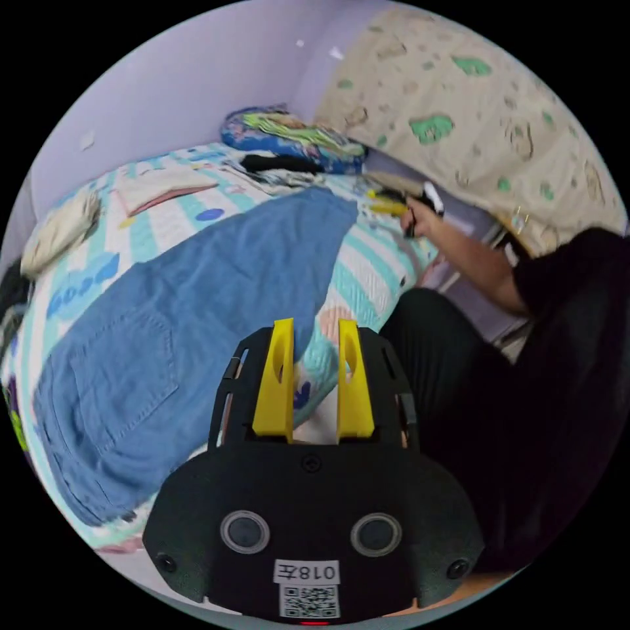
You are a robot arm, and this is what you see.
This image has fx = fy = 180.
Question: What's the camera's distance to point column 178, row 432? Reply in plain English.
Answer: Depth: 0.17 m.

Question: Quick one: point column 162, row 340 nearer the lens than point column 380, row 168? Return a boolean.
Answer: True

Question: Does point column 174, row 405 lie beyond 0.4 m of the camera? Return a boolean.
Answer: False

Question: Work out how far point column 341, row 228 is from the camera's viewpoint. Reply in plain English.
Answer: I'd estimate 0.61 m.

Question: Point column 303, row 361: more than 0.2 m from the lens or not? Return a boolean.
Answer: True

